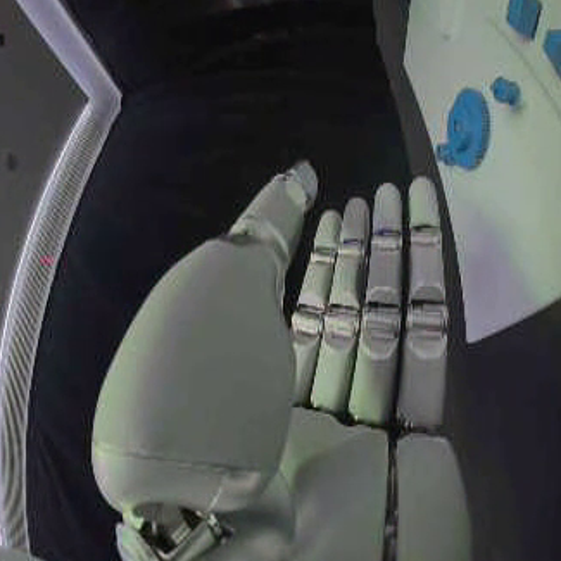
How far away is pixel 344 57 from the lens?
0.798 m

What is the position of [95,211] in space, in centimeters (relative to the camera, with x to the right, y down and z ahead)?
(-97.6, -28.9, 98.5)

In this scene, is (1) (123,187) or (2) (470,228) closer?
(2) (470,228)

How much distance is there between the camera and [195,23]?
0.878m

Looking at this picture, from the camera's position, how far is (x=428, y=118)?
267mm

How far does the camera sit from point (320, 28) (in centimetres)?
86.6

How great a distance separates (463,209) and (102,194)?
56.52 inches

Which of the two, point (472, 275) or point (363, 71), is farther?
point (363, 71)

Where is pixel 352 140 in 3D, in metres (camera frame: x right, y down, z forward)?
(0.237, -0.356, 0.684)

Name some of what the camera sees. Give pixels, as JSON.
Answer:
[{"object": "gear", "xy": [463, 126]}, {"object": "blocks", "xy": [560, 52]}]

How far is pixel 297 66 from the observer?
84.5 centimetres

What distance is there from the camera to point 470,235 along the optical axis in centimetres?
20.0

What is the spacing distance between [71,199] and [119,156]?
0.402 meters

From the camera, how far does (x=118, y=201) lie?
0.941m

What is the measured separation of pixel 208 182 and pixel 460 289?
2.610 feet

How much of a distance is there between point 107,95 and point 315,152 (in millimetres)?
1500

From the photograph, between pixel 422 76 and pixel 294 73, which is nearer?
pixel 422 76

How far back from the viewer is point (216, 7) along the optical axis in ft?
2.751
